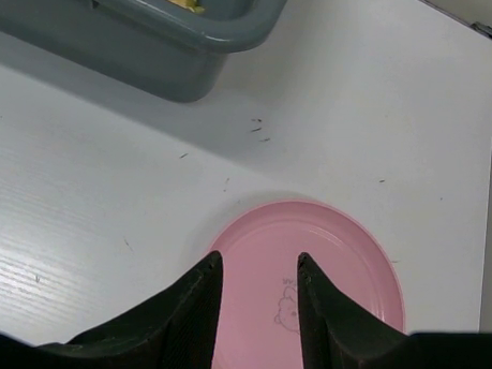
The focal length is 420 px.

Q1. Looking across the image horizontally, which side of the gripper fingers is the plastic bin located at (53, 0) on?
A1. left

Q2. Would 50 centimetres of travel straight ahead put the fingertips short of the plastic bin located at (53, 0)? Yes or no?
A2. no

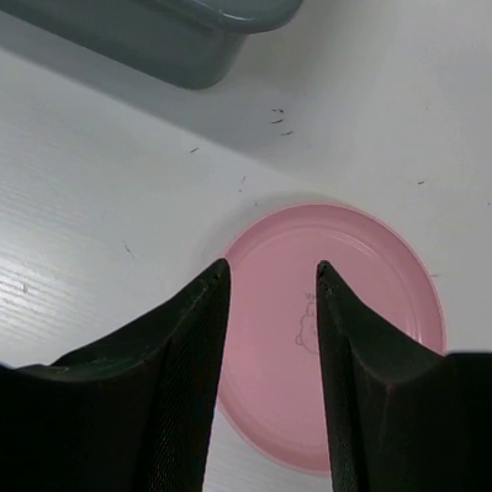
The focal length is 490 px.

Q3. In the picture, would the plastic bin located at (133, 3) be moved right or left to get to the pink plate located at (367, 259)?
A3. right

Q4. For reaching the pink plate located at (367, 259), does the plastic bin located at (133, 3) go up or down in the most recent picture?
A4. down

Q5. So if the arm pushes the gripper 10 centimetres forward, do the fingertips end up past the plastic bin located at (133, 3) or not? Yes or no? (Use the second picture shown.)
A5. no

